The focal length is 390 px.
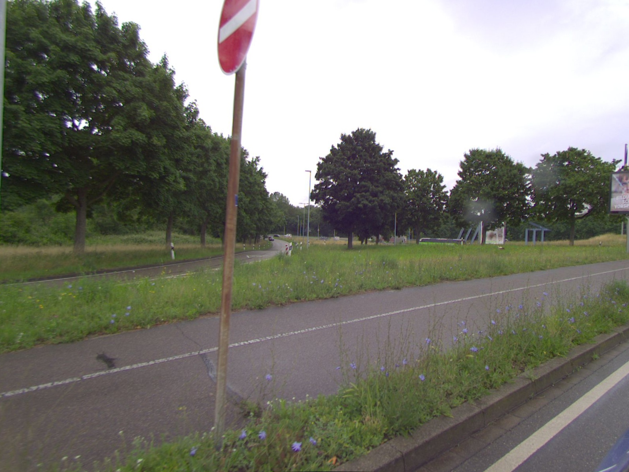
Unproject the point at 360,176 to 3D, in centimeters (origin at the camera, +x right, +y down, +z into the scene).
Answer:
(534, -660, 4494)

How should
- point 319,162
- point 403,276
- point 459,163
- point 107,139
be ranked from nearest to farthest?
point 403,276 < point 107,139 < point 319,162 < point 459,163

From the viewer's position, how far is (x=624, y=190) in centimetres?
2546

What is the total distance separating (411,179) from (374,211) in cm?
1925

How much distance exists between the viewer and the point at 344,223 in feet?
158

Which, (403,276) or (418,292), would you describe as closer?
(418,292)

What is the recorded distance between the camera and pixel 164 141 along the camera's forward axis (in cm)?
1881

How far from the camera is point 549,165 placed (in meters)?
50.2

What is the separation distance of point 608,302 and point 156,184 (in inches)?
764

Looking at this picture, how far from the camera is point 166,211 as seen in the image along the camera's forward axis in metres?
27.7

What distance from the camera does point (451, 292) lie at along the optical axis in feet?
27.6

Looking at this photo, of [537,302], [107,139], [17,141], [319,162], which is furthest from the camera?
[319,162]

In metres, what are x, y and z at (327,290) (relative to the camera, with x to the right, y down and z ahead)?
(0.27, 1.05, 7.87)

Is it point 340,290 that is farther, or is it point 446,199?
point 446,199

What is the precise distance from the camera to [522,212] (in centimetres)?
5256

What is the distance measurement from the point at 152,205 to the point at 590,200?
47.2 m

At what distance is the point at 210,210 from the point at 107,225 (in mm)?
38436

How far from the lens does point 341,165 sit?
4713 cm

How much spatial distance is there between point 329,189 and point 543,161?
2949 cm

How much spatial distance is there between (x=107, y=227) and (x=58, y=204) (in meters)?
53.1

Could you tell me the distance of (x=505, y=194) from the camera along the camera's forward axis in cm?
5015

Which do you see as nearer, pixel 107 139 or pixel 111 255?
pixel 107 139

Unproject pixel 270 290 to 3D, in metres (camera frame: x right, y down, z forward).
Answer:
(-0.84, 1.02, 7.60)
